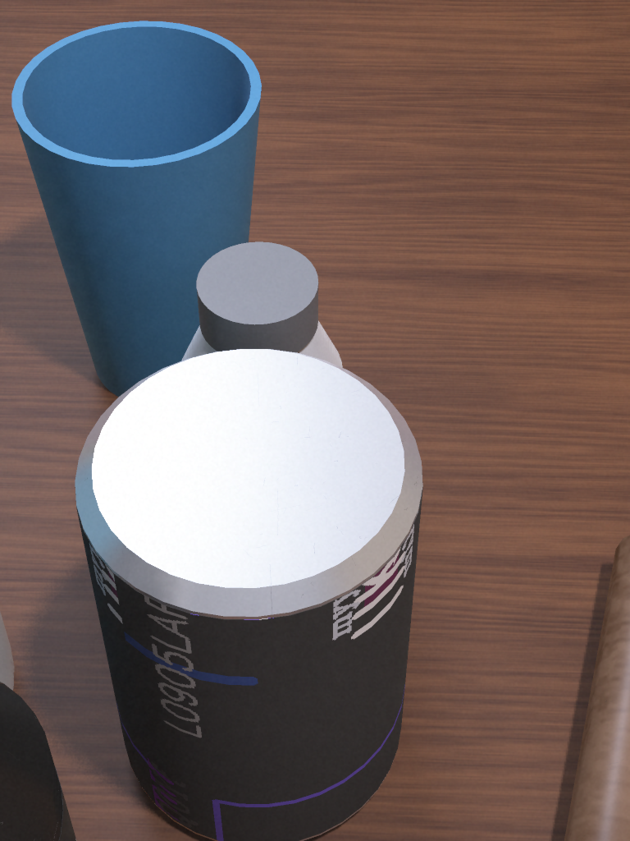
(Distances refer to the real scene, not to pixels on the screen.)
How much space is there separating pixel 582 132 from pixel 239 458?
1.018 ft

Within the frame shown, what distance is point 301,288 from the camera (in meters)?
0.341

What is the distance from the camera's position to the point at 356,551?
27.8cm

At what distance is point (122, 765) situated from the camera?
14.49 inches

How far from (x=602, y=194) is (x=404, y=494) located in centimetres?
27.3

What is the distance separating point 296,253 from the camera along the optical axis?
1.147 feet

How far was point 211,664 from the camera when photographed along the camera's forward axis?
28.7cm

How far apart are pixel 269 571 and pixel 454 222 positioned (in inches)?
10.57

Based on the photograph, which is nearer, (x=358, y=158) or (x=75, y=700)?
(x=75, y=700)

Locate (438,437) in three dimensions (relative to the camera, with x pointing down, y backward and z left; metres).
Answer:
(0.005, -0.445, -0.039)

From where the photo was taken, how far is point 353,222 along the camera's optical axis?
516 mm

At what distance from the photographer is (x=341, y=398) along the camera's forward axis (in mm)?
306

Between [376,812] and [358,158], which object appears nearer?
[376,812]

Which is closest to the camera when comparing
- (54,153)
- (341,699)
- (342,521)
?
(342,521)

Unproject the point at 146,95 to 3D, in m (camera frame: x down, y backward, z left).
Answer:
(-0.100, -0.428, 0.052)

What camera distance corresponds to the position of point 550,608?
1.316ft

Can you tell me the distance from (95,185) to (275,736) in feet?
0.516

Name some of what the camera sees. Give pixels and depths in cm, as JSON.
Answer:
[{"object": "cup", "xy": [147, 206], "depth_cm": 38.0}]
